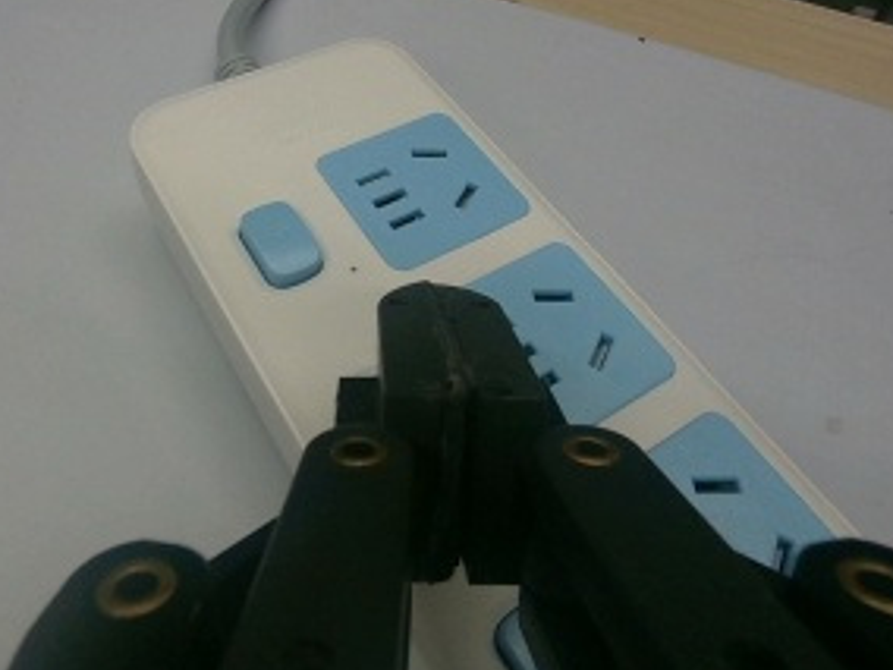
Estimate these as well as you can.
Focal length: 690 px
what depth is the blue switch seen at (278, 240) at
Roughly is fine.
approximately 5 in
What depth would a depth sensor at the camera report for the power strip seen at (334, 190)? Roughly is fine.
approximately 5 in
